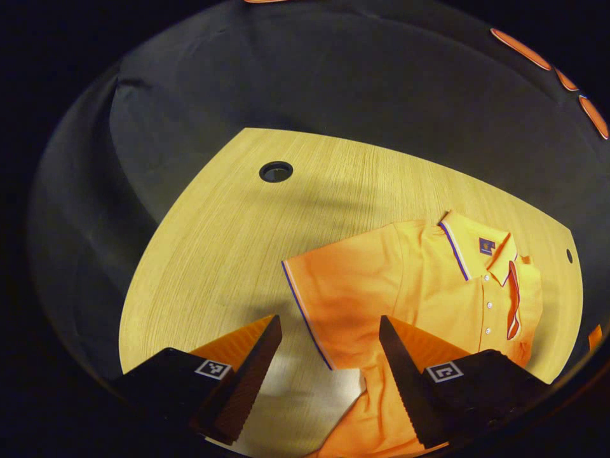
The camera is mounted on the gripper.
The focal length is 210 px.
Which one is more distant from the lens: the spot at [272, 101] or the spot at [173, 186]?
The spot at [173, 186] is further.
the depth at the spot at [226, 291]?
Close to 21.8 cm.
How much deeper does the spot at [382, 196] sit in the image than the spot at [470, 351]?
The gap is 14.5 cm.
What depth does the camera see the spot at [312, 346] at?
I'd say 18.2 cm.
